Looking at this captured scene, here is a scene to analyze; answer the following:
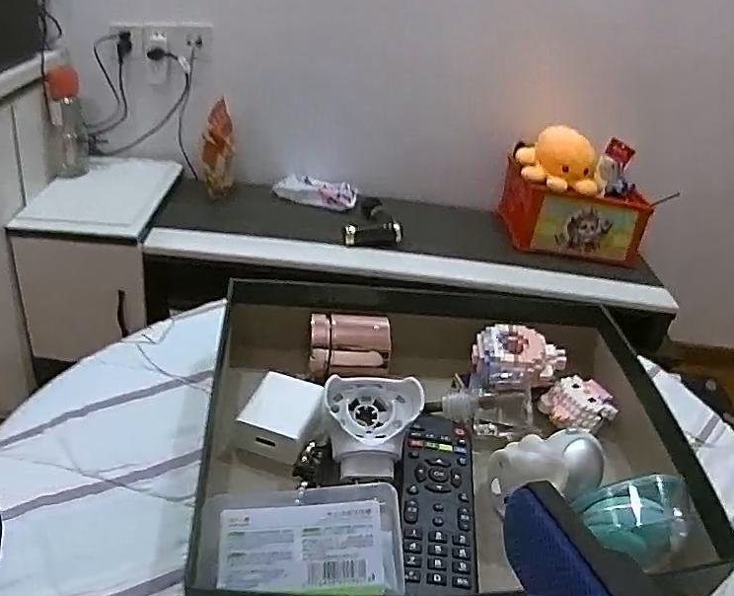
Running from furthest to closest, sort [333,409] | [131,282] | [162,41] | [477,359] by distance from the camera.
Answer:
[162,41], [131,282], [477,359], [333,409]

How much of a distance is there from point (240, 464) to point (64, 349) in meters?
1.122

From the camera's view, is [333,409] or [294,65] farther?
[294,65]

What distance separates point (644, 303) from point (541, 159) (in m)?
0.389

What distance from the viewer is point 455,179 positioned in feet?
4.927

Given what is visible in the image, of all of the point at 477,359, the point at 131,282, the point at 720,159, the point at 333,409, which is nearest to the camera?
the point at 333,409

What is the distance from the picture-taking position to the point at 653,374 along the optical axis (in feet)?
1.561

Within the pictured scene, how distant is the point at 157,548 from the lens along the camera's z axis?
0.275 metres

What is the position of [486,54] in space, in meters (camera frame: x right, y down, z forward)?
(0.301, -0.567, 1.344)

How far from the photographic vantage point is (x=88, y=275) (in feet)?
3.820

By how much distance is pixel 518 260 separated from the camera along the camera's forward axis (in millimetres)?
1322

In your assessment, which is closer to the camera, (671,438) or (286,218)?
(671,438)

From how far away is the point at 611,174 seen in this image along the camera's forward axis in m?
1.421

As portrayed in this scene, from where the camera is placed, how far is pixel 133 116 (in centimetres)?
136.5

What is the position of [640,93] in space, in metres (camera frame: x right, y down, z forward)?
(0.724, -0.515, 1.396)

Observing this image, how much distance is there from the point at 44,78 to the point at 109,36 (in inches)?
7.43

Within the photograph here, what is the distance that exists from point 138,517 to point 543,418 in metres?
0.272

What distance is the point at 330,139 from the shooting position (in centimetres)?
143.6

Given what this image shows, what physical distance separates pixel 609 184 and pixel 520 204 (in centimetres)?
25.9

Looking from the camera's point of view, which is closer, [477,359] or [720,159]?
[477,359]

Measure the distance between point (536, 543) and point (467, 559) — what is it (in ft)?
0.671

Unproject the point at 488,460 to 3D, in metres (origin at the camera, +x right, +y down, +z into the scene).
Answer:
(0.079, 0.100, 0.367)

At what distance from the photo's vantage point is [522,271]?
127.7cm
